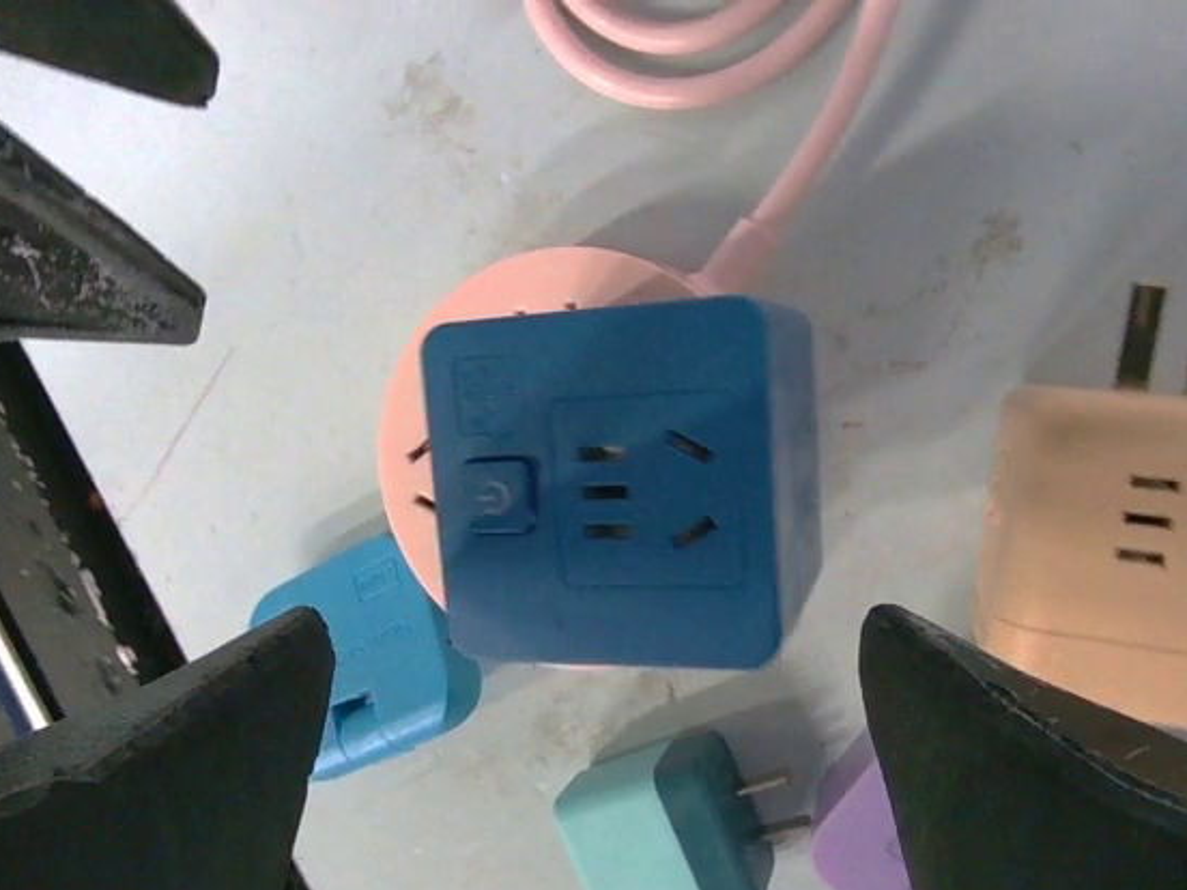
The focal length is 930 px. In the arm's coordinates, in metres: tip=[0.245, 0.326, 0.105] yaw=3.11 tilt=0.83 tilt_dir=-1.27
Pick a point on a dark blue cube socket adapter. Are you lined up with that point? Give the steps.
Dark blue cube socket adapter: pixel (622, 418)
Spot straight below the gripper: (599, 622)
Offset right in the picture ≈ 0.005 m
Offset up in the picture ≈ 0.034 m
Picture right, in the arm's axes = (cos(yaw), sin(yaw)) = (cos(3.11), sin(3.11)) = (-1.000, 0.032)
Picture up, in the arm's axes = (-sin(yaw), cos(yaw)) = (-0.032, -1.000)
Move = offset right * picture right + offset up * picture up = 0.005 * (-1.000, 0.032) + 0.034 * (-0.032, -1.000) = (-0.006, -0.034) m
New position = tip + move = (0.245, 0.326) + (-0.006, -0.034) = (0.239, 0.292) m
Distance to move = sqrt((-0.006)^2 + (-0.034)^2) = 0.035 m
Lined up (within 0.02 m)? 0.035 >= 0.02, so no
